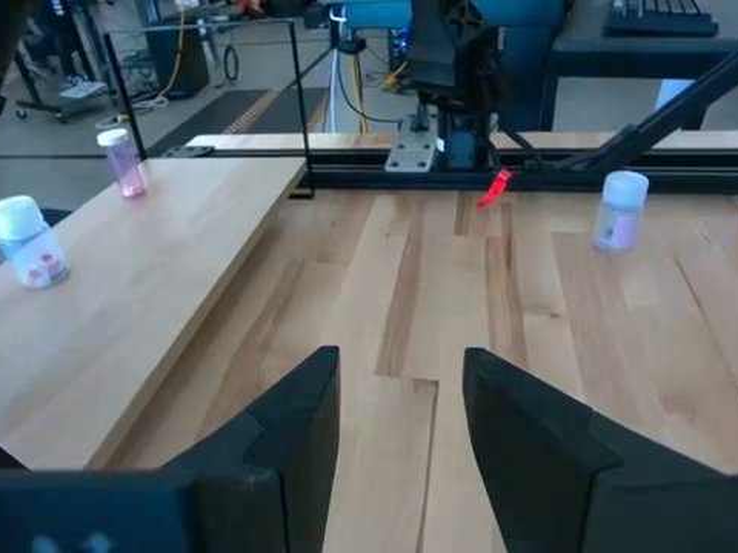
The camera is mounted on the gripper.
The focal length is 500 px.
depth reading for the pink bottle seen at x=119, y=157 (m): 0.460
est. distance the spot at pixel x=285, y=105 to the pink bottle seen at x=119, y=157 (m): 3.159
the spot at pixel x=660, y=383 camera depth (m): 0.306
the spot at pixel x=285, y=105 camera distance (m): 3.414
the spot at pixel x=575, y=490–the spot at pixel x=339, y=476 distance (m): 0.227
